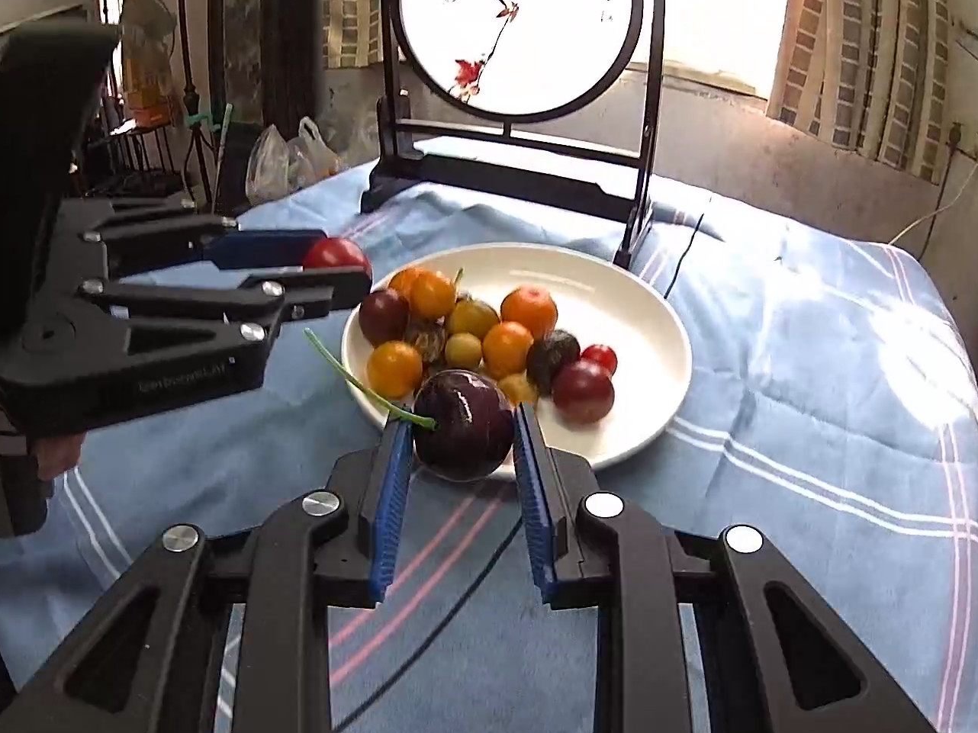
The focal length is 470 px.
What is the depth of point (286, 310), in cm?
15.5
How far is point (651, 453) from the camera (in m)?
0.278
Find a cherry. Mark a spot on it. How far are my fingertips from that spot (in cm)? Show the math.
Where the fingertips would meet: pixel (467, 427), depth ≈ 12.9 cm
Cherry: pixel (463, 425), depth ≈ 11.3 cm
Forward = object depth − fingertip depth = 11.3 − 12.9 = -1.6 cm
Right of the fingertips ≈ -0.1 cm
Down from the fingertips ≈ -0.5 cm
Distance = √(forward² + right² + down²) = √((-1.6)² + (-0.1)² + (-0.5)²) = 1.7 cm
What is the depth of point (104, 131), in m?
2.823
